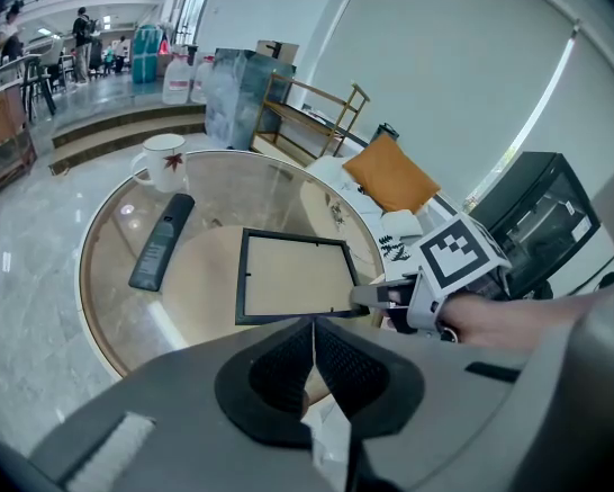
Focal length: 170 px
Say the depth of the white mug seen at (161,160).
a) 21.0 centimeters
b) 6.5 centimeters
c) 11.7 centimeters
a
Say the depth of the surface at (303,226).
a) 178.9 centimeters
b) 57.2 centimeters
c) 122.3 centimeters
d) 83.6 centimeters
b
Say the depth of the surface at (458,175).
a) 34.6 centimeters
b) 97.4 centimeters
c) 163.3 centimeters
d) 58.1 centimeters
b
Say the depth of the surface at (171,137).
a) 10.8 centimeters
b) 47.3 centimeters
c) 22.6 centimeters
c
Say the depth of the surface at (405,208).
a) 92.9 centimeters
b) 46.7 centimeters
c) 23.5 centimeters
a
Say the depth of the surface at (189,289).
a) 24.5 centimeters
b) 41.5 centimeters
b
